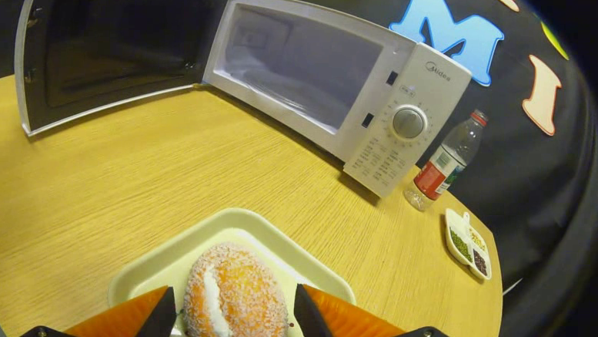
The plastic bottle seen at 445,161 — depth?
Estimated at 14.6 in.
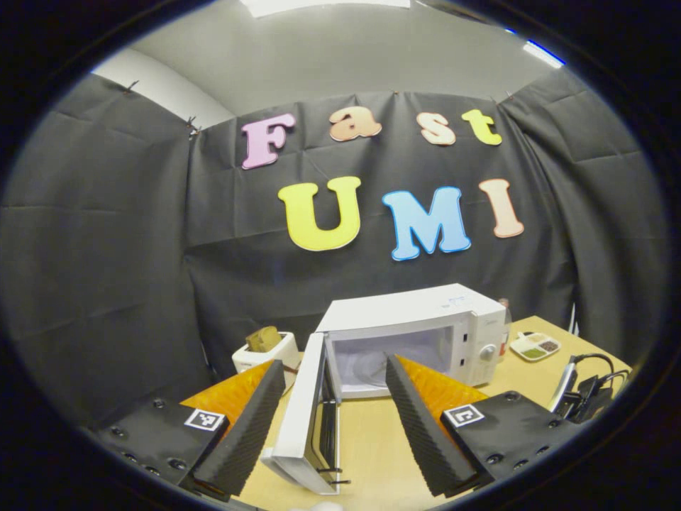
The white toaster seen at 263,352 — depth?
Estimated at 22.4 in.
